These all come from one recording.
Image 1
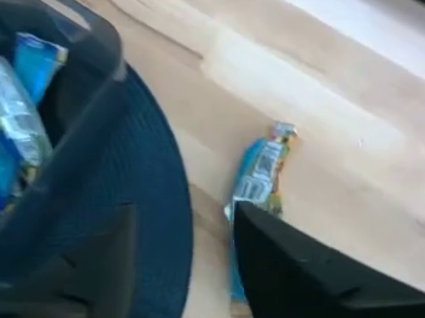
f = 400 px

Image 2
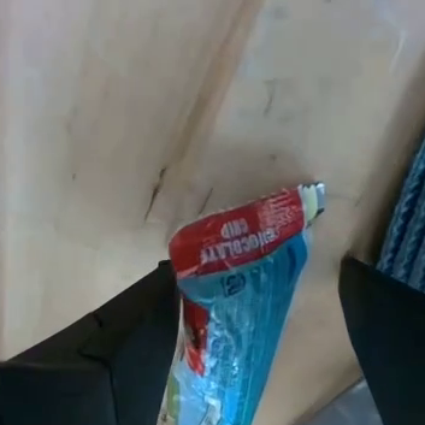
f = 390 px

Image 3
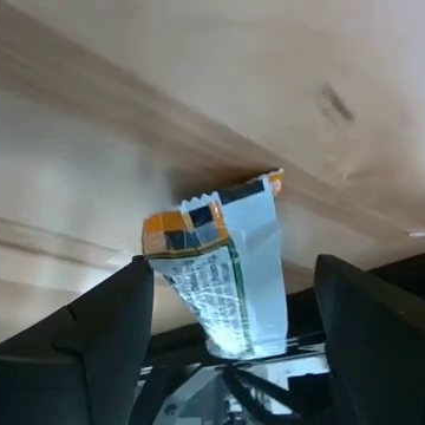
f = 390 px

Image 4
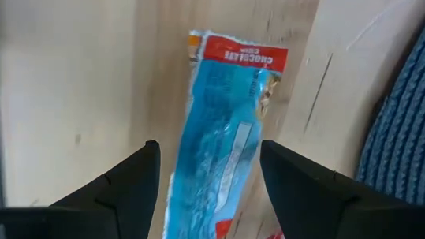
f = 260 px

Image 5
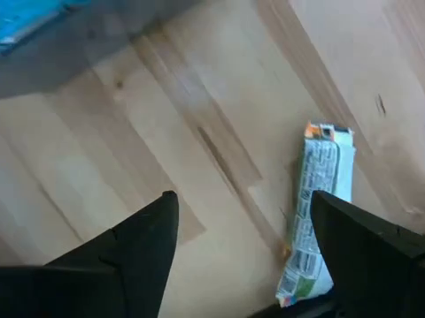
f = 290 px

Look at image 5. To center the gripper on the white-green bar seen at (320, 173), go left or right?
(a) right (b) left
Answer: a
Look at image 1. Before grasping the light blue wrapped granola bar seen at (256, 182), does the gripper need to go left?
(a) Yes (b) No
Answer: b
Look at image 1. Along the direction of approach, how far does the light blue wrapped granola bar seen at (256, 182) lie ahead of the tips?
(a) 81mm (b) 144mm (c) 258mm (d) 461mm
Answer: b
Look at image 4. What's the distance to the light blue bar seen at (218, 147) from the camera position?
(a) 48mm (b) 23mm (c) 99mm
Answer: c
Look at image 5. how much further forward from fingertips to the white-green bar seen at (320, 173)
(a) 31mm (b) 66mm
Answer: b
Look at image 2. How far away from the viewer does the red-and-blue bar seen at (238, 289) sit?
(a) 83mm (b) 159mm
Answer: a
